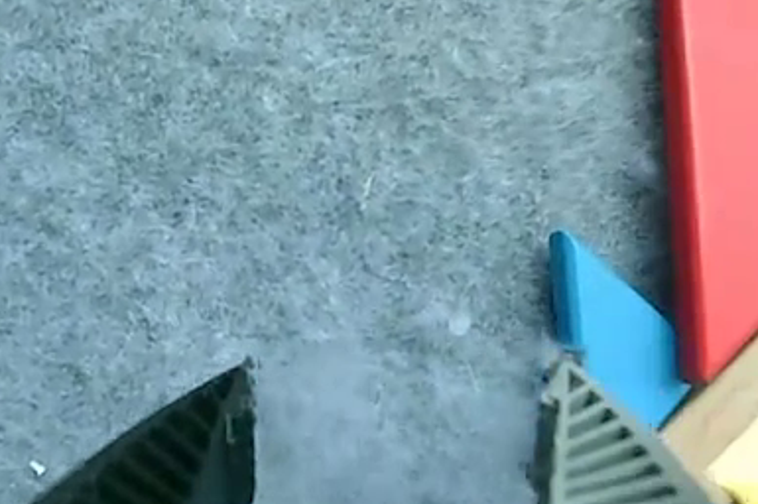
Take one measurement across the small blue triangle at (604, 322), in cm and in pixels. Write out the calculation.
Real span ≈ 3.1 cm
Edges: (548, 266), (680, 399)
Apparent span = √((680 − 548)² + (399 − 266)²) = 187 px
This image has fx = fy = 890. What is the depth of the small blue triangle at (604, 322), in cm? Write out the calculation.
Distance from the camera = focal length × real span / apparent span = 890 × 3.1 / 187 = 14.8 cm
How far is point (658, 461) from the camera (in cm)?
10.1
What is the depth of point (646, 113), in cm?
16.4
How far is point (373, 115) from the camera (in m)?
0.167
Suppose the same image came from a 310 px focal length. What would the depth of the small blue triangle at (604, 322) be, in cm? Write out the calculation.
Distance from the camera = focal length × real span / apparent span = 310 × 3.1 / 187 = 5.1 cm
